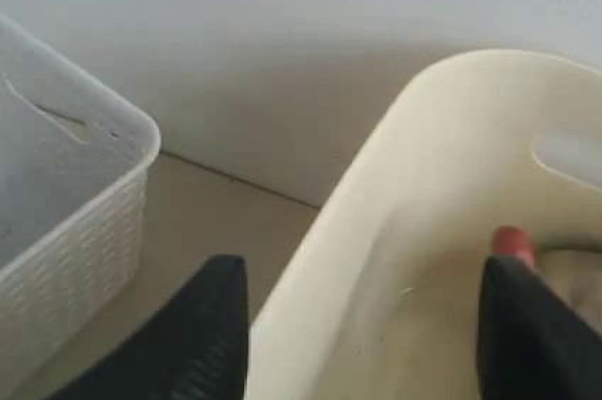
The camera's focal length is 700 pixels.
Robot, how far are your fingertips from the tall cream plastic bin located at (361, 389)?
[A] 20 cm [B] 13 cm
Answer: [A]
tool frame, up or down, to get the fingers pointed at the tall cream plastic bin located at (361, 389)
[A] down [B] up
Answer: [A]
